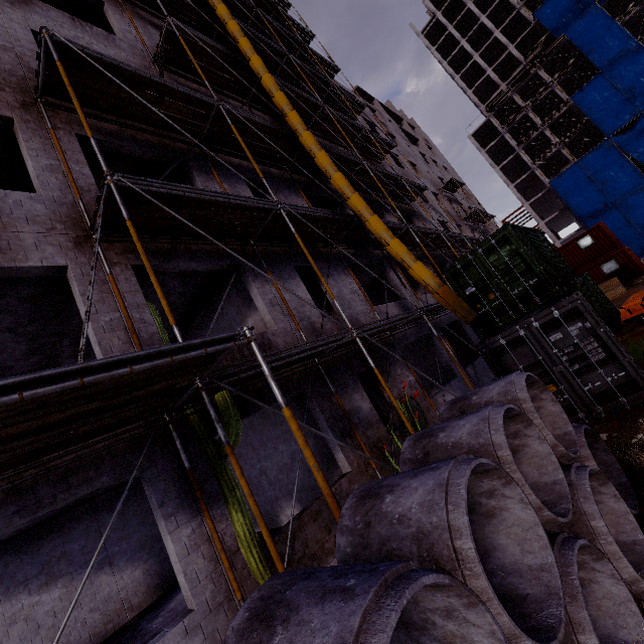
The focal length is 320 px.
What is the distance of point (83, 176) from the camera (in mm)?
7363

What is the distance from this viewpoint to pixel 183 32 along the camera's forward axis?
11.1m

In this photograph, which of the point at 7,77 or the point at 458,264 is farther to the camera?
the point at 458,264

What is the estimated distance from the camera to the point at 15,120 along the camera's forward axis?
705 cm

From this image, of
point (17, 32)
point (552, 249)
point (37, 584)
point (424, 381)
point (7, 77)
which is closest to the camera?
point (7, 77)

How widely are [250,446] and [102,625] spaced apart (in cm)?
626

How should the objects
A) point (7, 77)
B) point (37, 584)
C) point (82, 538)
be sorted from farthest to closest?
point (82, 538), point (37, 584), point (7, 77)

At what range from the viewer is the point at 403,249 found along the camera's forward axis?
30.4 feet

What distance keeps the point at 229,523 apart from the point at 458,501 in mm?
4739

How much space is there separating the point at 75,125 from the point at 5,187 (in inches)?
109

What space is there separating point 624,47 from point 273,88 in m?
58.7

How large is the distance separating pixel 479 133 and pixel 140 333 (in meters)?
69.3

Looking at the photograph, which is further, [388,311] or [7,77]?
[388,311]

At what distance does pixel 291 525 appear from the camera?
235 inches

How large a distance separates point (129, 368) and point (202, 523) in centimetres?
390

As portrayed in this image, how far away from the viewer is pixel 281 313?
29.7 feet

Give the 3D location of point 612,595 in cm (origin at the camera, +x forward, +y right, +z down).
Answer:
(291, 263, 247)

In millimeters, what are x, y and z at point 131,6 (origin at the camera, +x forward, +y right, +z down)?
(12992, -7694, -12728)

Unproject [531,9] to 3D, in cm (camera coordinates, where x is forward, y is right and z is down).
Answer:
(5466, 3561, -5303)

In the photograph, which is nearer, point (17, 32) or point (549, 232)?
point (17, 32)

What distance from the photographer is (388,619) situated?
139 centimetres

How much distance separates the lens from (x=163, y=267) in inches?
299

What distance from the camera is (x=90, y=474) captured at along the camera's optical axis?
15.6 feet
